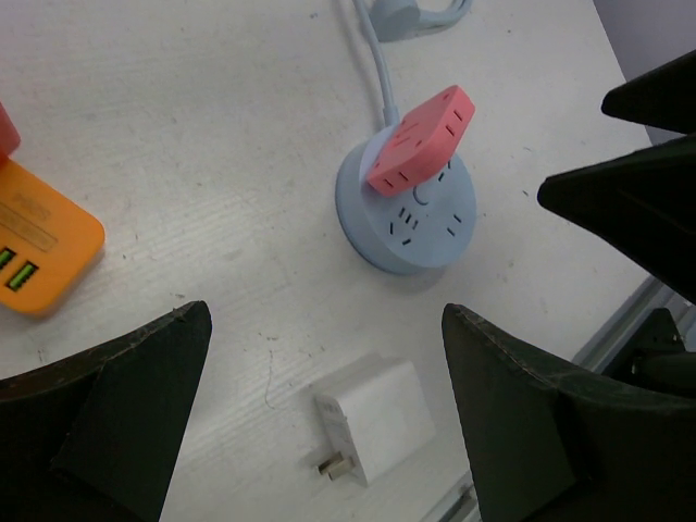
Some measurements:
<question>As pictured, are the gripper fingers to the left or the right of the pink plug seen at (426, 138)?</question>
<answer>left</answer>
<question>Is the claw left of the white plug seen at (371, 402)?</question>
<answer>yes</answer>
<question>The pink plug seen at (426, 138) remains still. In the picture, must the round blue socket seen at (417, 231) travel down or up to get to it?</question>
<answer>up</answer>
<question>Should the robot move its gripper left or right to get away from the round blue socket?</question>
<answer>left</answer>
<question>Up or down in the image: which way must the white plug seen at (371, 402) move to reach the pink plug seen at (426, 138)?</question>
<answer>up</answer>
